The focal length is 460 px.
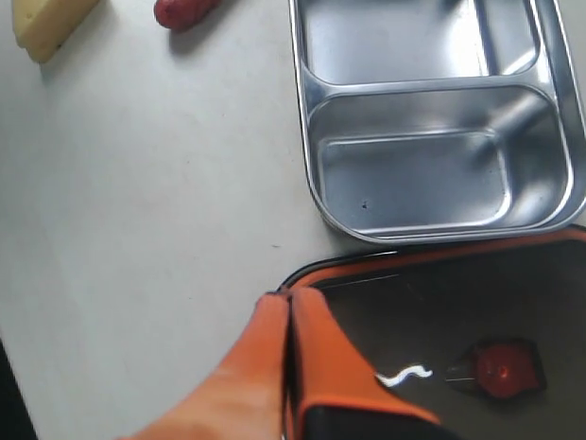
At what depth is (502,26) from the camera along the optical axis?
1.006ft

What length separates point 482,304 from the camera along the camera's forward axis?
0.946 feet

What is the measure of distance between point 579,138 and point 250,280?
0.20m

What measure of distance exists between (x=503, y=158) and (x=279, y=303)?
254 mm

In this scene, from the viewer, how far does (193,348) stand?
280 millimetres

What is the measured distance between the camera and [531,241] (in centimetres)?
29.3

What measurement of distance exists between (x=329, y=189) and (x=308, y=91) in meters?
0.07

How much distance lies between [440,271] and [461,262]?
1.4cm

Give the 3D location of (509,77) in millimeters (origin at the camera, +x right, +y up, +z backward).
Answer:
(127, 84, -272)

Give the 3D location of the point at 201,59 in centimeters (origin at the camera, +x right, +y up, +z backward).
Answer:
(-6.3, 11.2, -32.1)

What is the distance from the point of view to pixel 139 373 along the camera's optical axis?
0.28 m

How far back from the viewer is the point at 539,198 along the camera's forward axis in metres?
0.28

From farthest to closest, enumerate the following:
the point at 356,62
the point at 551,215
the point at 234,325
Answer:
the point at 356,62, the point at 234,325, the point at 551,215

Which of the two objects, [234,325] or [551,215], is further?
[234,325]

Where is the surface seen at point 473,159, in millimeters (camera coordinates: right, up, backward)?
(119, 40, -309)

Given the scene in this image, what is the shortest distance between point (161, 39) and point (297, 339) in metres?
0.29

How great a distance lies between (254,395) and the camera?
0.239ft

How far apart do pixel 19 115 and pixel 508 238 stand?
1.062ft

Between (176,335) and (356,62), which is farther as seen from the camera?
(356,62)

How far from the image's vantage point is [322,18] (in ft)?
1.08

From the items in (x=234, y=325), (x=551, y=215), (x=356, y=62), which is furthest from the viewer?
(x=356, y=62)

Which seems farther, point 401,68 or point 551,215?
point 401,68

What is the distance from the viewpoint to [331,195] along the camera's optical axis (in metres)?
0.30
